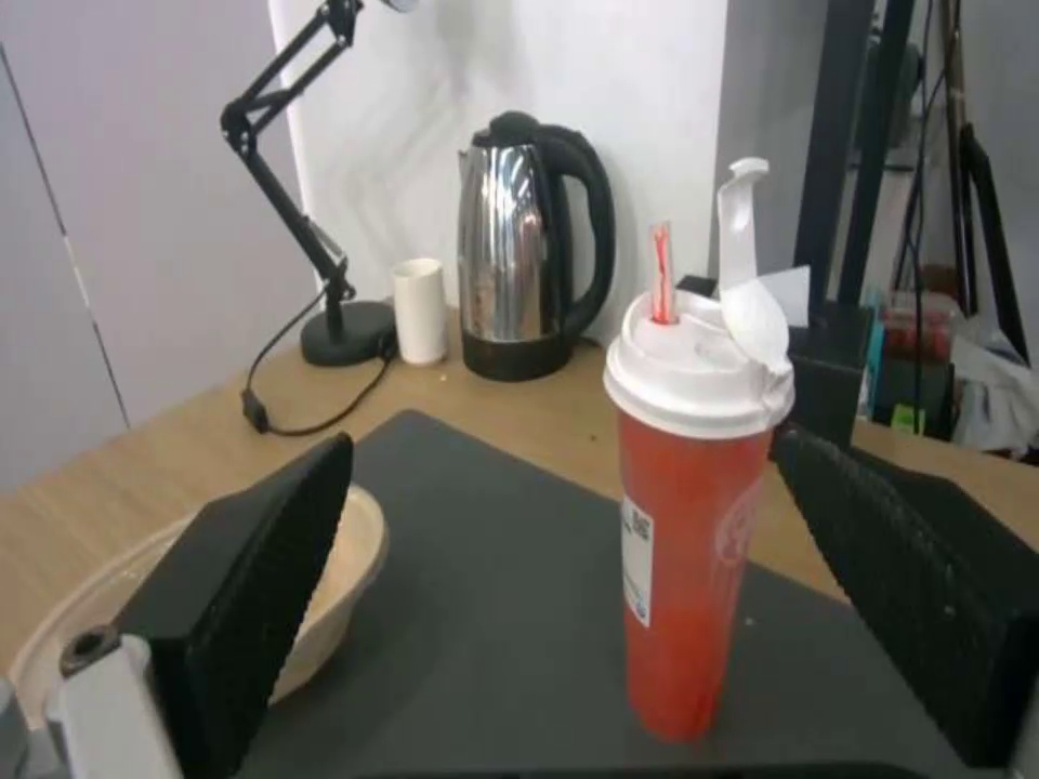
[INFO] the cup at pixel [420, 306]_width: 6.8 cm.
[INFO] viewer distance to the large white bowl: 36.9 cm.
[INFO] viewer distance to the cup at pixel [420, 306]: 68.1 cm.
